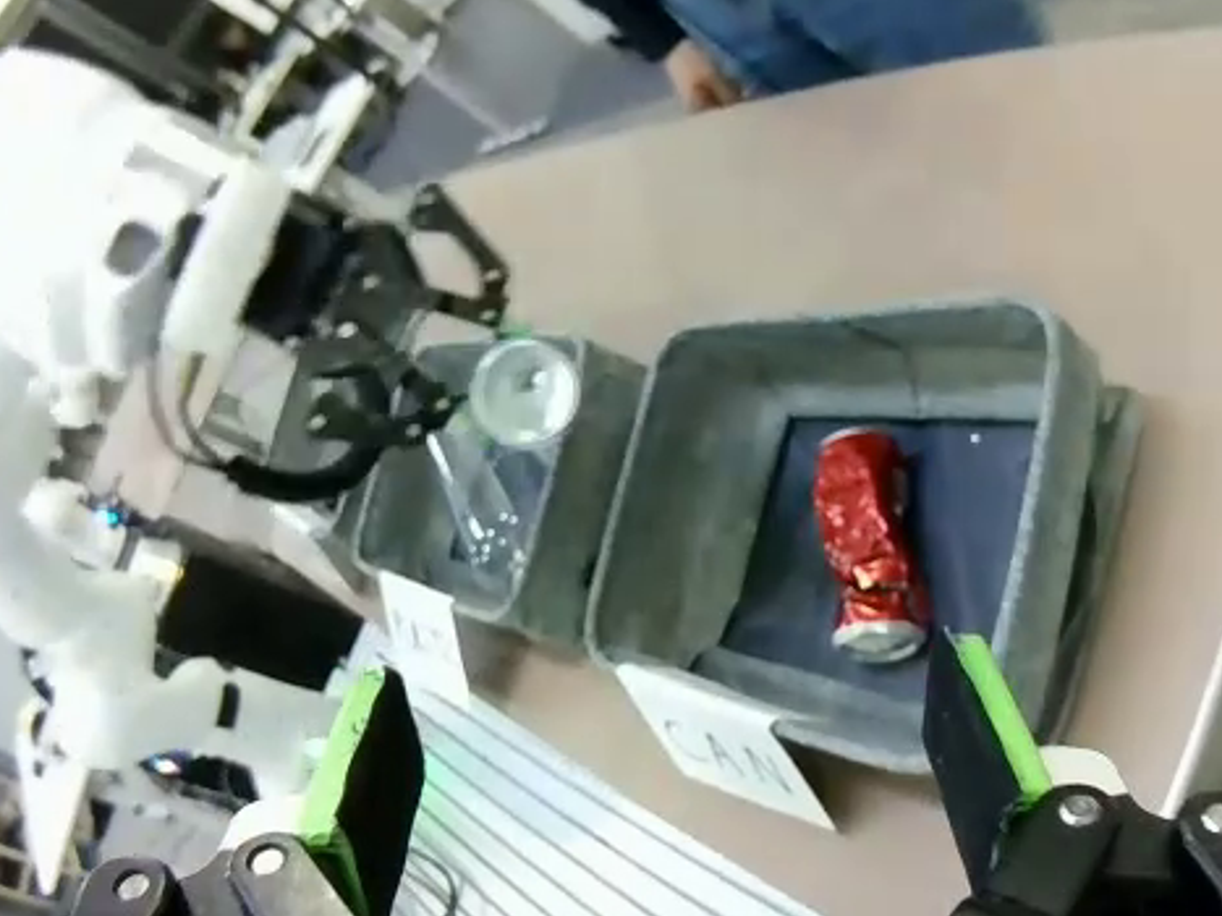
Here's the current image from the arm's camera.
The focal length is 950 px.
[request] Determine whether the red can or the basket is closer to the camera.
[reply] red can
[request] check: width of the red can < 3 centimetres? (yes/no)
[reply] no
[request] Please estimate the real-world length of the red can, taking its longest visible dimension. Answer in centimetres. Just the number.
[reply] 13.2
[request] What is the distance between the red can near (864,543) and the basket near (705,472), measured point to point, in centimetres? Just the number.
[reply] 15.3
